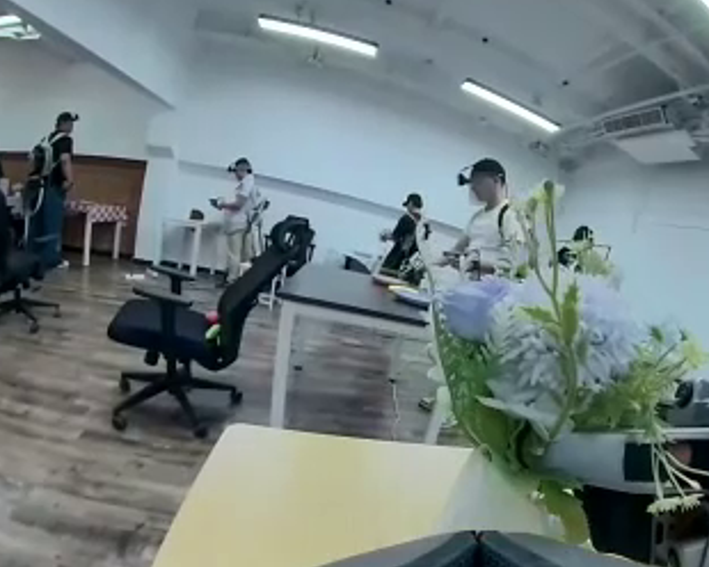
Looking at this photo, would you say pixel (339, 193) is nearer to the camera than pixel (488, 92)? no
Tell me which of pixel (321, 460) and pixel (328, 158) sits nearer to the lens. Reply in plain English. When pixel (321, 460) and pixel (328, 158) are compared by distance to the camera, the closer is pixel (321, 460).
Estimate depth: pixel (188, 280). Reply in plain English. The z-distance from the camera to pixel (188, 280) is 208 cm.
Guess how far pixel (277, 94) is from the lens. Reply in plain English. Pixel (277, 94) is at a depth of 519 cm.
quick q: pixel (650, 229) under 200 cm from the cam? no
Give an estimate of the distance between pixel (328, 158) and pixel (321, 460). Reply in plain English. In the real scene, pixel (328, 158) and pixel (321, 460) are separated by 537 cm, point to point.
